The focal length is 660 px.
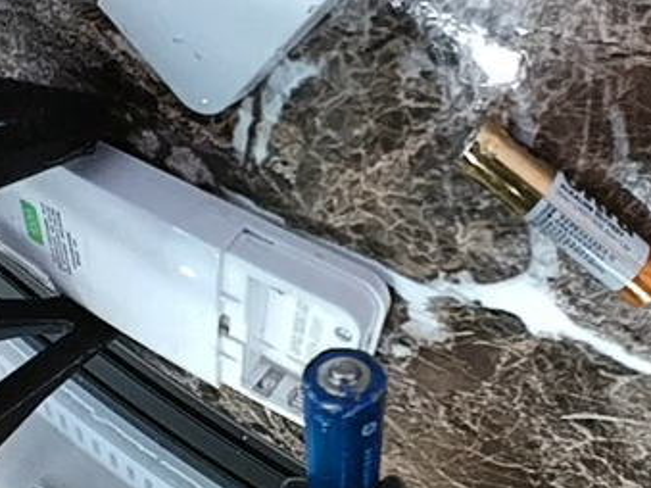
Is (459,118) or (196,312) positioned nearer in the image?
(459,118)

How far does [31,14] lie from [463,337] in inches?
5.27

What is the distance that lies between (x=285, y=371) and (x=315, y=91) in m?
0.068

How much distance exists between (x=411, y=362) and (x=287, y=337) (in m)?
0.032

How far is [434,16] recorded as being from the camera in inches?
4.07

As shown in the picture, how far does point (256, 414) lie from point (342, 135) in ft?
0.378

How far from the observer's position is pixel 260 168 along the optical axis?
0.472 ft

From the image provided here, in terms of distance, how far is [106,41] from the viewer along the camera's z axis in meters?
0.144

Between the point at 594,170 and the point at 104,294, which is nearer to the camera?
the point at 594,170

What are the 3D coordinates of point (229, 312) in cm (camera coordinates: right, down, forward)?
(-2.2, 1.6, 15.1)

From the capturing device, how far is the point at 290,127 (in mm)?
133

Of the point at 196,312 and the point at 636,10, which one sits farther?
the point at 196,312

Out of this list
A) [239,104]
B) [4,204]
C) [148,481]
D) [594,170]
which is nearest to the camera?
[594,170]

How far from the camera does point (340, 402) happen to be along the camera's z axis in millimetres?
77

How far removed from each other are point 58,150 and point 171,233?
0.032m

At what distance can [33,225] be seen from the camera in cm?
17.4

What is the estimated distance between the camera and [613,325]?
0.123 m

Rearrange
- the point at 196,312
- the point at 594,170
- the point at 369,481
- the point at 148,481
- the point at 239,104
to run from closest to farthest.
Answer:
1. the point at 369,481
2. the point at 594,170
3. the point at 239,104
4. the point at 196,312
5. the point at 148,481

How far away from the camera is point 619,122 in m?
0.099

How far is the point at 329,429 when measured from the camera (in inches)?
3.11

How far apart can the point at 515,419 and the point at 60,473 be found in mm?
328

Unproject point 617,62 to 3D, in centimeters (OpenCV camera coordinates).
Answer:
(4.6, -2.8, 9.3)

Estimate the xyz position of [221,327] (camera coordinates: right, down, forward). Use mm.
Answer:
(-25, 20, 155)
